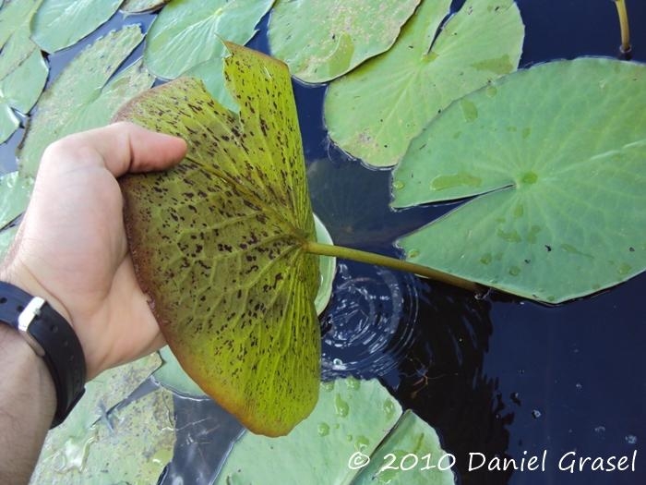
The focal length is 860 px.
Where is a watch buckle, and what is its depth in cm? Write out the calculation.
Location: (28, 321)
Edges: (31, 298), (39, 356)
Span in pixels = √((39 - 31)² + (356 - 298)²) = 59 px
Physical span ≈ 2.5 cm
Depth = focal length · physical span / span in pixels = 860 · 2.5 / 59 = 36.4 cm
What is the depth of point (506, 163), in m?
0.453
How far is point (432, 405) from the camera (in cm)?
44.4
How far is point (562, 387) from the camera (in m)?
0.418
